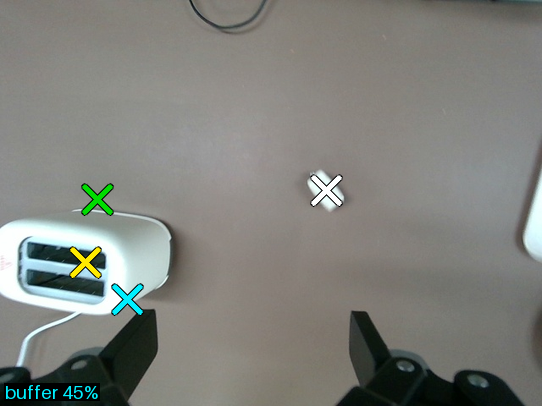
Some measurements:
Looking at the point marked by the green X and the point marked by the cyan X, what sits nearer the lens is the point marked by the cyan X.
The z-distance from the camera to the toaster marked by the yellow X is 20 in.
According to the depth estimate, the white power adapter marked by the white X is 22 in from the camera.
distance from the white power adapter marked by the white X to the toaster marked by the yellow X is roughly 16 in
